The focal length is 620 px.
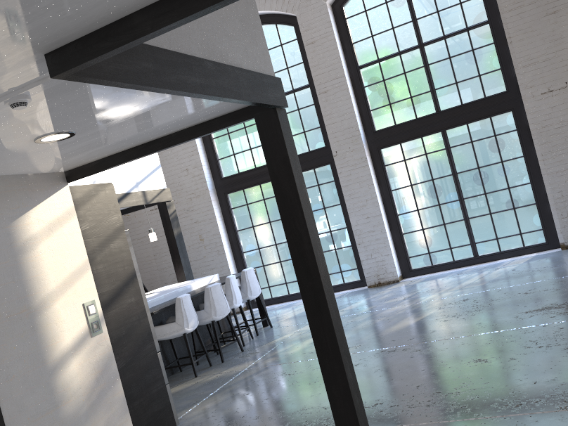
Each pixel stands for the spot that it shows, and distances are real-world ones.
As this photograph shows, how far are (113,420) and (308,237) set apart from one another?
2.07 metres

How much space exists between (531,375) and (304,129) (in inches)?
282

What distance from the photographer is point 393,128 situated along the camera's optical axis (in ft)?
33.8

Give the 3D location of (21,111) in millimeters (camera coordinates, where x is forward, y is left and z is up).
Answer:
(2744, 1163, 450)

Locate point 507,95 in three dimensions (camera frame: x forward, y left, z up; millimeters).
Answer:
(9604, -3404, 1779)

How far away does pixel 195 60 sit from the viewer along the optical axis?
301 cm

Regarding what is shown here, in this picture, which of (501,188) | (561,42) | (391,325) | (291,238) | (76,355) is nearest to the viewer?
(291,238)

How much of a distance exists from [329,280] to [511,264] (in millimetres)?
6032

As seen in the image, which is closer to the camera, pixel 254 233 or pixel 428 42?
pixel 428 42

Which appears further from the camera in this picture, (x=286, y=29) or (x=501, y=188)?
(x=286, y=29)

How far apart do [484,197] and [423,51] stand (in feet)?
8.27

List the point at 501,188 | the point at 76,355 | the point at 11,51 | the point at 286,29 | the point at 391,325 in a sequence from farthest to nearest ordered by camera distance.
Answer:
the point at 286,29 → the point at 501,188 → the point at 391,325 → the point at 76,355 → the point at 11,51

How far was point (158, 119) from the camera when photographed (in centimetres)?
369

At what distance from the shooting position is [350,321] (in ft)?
26.3

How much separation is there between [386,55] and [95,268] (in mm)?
6996

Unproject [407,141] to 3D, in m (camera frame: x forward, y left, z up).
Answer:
(10.26, -2.01, 1.16)

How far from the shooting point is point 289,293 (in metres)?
11.4

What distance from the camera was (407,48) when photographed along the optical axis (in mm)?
10155

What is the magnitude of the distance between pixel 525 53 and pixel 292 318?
518 cm

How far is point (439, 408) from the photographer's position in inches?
168

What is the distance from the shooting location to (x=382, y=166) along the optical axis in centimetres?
1045

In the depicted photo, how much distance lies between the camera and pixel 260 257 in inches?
455
